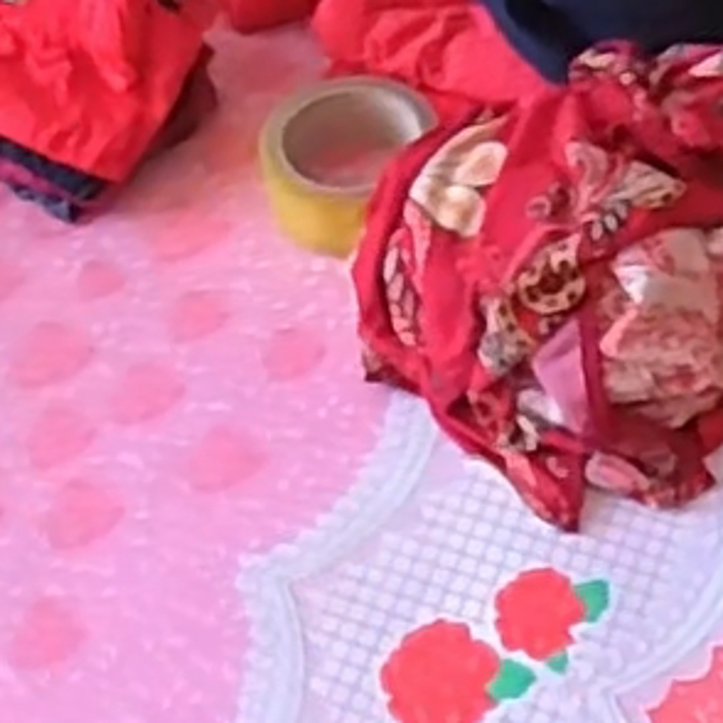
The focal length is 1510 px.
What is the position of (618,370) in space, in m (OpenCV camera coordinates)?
(0.124, 0.004, 0.726)

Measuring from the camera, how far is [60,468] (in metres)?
0.778

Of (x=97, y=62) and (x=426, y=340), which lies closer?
(x=426, y=340)

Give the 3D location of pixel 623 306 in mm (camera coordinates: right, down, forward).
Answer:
(126, -27, 725)

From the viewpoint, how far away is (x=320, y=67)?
3.016ft

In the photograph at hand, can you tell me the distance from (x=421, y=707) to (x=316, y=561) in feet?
0.303

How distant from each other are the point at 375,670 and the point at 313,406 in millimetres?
153

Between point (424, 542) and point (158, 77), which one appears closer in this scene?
point (424, 542)

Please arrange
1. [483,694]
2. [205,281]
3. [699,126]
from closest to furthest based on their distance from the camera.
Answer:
[483,694], [699,126], [205,281]

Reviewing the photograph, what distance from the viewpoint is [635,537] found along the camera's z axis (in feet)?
2.385

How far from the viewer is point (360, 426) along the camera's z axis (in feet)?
2.563

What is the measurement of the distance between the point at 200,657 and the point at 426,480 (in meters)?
0.143

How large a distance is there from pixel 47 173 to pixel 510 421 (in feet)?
1.020

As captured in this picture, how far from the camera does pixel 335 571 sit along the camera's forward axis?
0.731m

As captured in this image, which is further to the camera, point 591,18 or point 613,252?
point 591,18

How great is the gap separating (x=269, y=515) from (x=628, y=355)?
0.194 metres

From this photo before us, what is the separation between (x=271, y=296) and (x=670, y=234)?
0.225 metres

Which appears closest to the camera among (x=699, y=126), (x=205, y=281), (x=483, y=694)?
(x=483, y=694)

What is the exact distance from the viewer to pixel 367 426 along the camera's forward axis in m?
0.781

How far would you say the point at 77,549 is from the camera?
29.48 inches

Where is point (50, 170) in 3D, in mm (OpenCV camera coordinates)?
(-176, -108, 866)

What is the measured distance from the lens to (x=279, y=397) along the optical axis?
0.794 m

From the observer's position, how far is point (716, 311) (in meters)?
0.725
